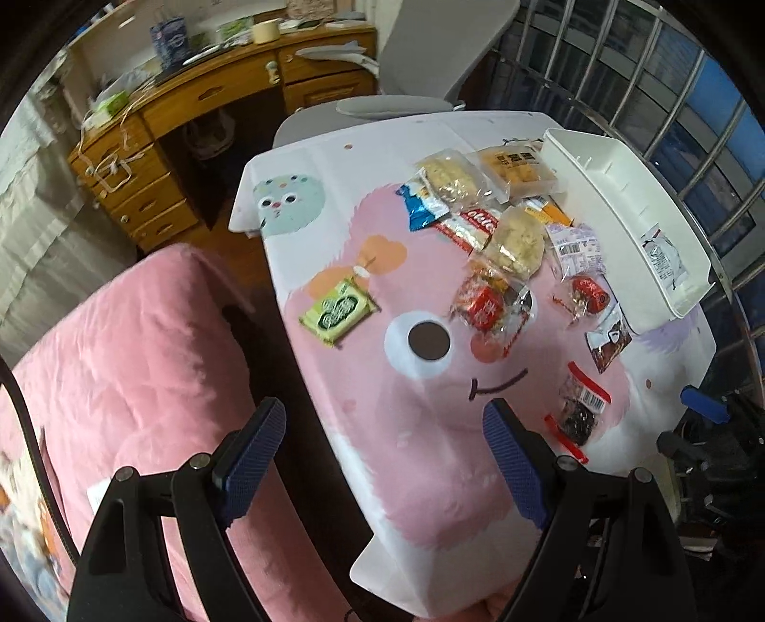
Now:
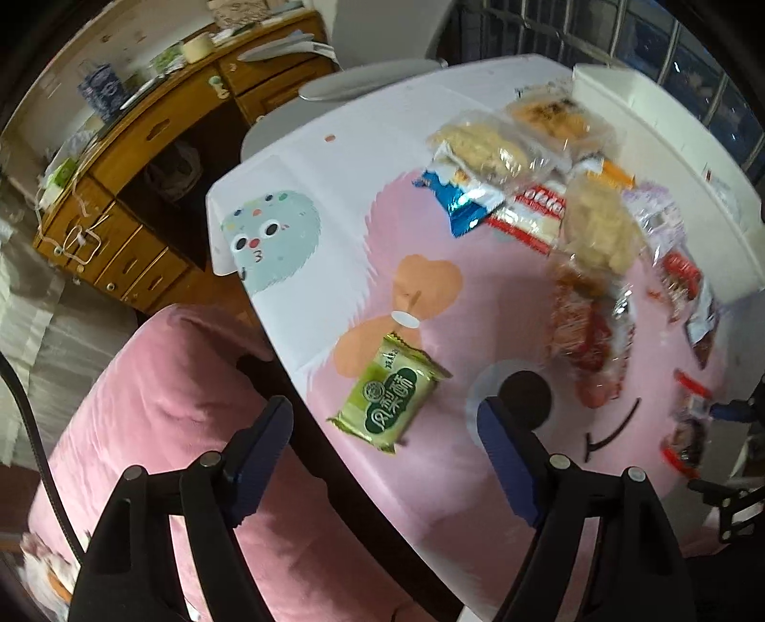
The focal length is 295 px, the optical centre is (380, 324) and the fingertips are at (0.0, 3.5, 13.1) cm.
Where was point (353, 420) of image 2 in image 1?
[311, 318]
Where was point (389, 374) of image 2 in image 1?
[341, 297]
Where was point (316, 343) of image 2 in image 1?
[300, 276]
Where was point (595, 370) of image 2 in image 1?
[484, 330]
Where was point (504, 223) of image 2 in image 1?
[445, 228]
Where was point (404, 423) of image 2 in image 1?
[343, 329]
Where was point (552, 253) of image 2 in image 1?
[473, 252]
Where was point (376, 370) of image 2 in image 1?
[334, 293]
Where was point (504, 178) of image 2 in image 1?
[454, 199]
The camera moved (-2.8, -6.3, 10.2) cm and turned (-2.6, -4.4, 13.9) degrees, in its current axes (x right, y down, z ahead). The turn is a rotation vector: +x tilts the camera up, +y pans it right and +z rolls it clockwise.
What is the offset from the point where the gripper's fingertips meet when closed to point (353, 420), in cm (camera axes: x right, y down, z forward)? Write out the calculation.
Same point in image 1: (311, 318)
Lens distortion: small
Without the rotation = (311, 318) rotated by (2.6, 4.4, -13.9) degrees = (333, 319)
Disparity in y = 319 − 420 = -101 px
Pixels from centre = 319 − 324 = -5 px
Depth = (focal length × move down − pixels from centre × move ahead) / disparity = (295 × (-6.3) − (-5) × 10.2) / (-101) = (-1858.5 − (-51)) / (-101) = -1807.5 / (-101) = 17.9 cm
Right of the camera ≈ -1.7 cm
Down from the camera ≈ 6.0 cm
From the fingertips = (right, down, depth) − fingertips = (-1.7, 6.0, 17.9) − (0.0, 3.5, 13.1) = (-1.7, 2.5, 4.8) cm
Is that point where the fingertips would close? no
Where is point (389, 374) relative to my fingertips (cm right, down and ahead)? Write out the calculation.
Same point in image 1: (341, 297)
Lens distortion: small
Without the rotation = (341, 297) rotated by (2.6, 4.4, -13.9) degrees = (357, 291)
Disparity in y = 291 − 374 = -83 px
Pixels from centre = 291 − 324 = -33 px
Depth = (focal length × move down − pixels from centre × move ahead) / disparity = (295 × (-6.3) − (-33) × 10.2) / (-83) = (-1858.5 − (-336.6)) / (-83) = -1521.9 / (-83) = 18.3 cm
Right of the camera = (x − centre x) × depth / focal length = (389 − 380) × 18.3 / 295 = 0.6 cm
Down from the camera = (y − centre y) × depth / focal length = (374 − 324) × 18.3 / 295 = 3.1 cm
From the fingertips = (right, down, depth) − fingertips = (0.6, 3.1, 18.3) − (0.0, 3.5, 13.1) = (0.6, -0.4, 5.2) cm
Is that point where the fingertips would close? no
